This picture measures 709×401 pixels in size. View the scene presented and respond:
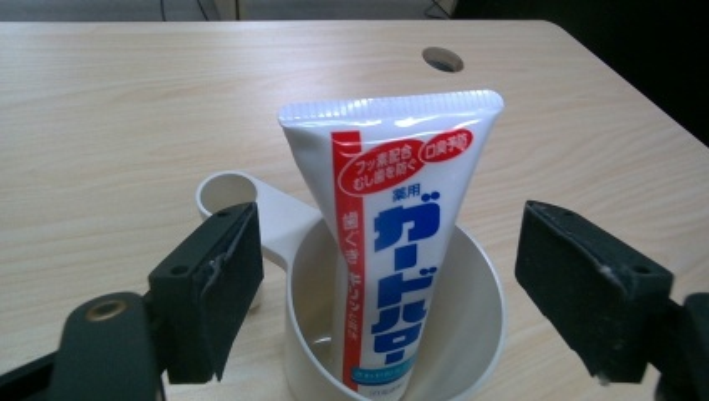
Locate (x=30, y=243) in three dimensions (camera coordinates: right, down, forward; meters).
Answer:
(-0.181, 0.024, 0.202)

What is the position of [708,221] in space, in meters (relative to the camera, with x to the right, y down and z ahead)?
(0.325, 0.020, 0.329)

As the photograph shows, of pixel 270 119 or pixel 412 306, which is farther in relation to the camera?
pixel 270 119

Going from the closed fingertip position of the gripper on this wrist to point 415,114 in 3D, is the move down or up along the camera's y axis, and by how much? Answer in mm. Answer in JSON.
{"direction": "up", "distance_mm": 30}

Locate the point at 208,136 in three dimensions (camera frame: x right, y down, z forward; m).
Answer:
(-0.110, -0.048, 0.274)

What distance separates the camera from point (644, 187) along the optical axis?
0.340 metres

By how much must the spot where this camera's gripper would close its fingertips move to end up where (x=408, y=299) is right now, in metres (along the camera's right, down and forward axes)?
(0.007, 0.026, 0.004)

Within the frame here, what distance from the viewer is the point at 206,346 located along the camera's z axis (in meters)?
0.068

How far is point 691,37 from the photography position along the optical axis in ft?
2.625

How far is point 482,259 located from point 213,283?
0.331 feet

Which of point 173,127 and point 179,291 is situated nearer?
point 179,291

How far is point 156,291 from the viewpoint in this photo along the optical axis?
0.065m

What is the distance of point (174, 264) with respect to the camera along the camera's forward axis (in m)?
0.068

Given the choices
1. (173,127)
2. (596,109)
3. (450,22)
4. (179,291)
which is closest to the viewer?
(179,291)

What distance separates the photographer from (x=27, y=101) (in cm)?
26.1

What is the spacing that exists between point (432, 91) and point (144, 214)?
0.281 m

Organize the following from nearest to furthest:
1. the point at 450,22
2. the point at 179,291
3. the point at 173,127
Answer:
the point at 179,291 → the point at 173,127 → the point at 450,22

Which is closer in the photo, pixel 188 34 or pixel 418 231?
pixel 418 231

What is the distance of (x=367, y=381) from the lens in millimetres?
139

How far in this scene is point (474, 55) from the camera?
1.398ft

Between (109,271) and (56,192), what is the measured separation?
69 mm

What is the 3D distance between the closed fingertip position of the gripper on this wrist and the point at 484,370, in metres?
0.057

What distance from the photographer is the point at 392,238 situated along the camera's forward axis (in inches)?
4.18

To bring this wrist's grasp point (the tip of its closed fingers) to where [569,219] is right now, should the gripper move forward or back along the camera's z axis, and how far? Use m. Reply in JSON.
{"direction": "back", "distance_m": 0.028}

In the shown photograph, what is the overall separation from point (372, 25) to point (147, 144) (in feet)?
0.936

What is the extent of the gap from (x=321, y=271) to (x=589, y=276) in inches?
3.75
